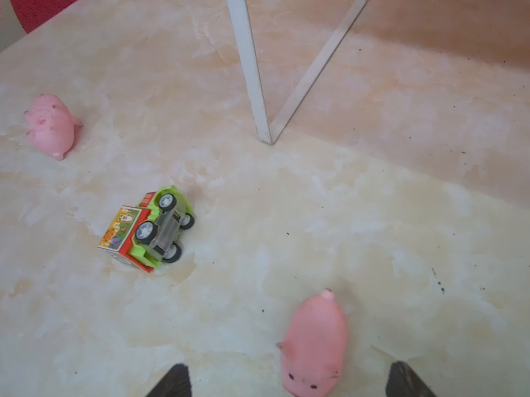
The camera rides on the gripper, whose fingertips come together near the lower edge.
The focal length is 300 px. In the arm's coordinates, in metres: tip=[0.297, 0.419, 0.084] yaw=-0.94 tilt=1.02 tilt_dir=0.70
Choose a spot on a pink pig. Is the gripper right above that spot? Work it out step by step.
Pink pig: pixel (311, 346)
Spot straight below the gripper: (301, 390)
Gap right in the picture ≈ 0.006 m
Gap up in the picture ≈ 0.018 m
Picture right, in the arm's axes = (cos(yaw), sin(yaw)) = (cos(-0.94), sin(-0.94)) = (0.590, -0.808)
Picture up, in the arm's axes = (-sin(yaw), cos(yaw)) = (0.808, 0.590)
Move = gap right × picture right + gap up × picture up = 0.006 × (0.590, -0.808) + 0.018 × (0.808, 0.590) = (0.018, 0.006) m
New position = tip + move = (0.297, 0.419) + (0.018, 0.006) = (0.315, 0.425) m
Distance to move = √(0.018² + 0.006²) = 0.019 m
Lined up (within 0.02 m)? 0.019 < 0.02, so yes
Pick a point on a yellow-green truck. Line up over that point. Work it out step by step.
Yellow-green truck: pixel (153, 233)
Spot straight below the gripper: (301, 390)
Gap right in the picture ≈ -0.085 m
Gap up in the picture ≈ 0.076 m
Picture right, in the arm's axes = (cos(yaw), sin(yaw)) = (cos(-0.94), sin(-0.94)) = (0.590, -0.808)
Picture up, in the arm's axes = (-sin(yaw), cos(yaw)) = (0.808, 0.590)
Move = gap right × picture right + gap up × picture up = -0.085 × (0.590, -0.808) + 0.076 × (0.808, 0.590) = (0.011, 0.114) m
New position = tip + move = (0.297, 0.419) + (0.011, 0.114) = (0.308, 0.533) m
Distance to move = √(0.011² + 0.114²) = 0.115 m
Lined up before the move (within 0.02 m)? 0.115 ≥ 0.02, so no
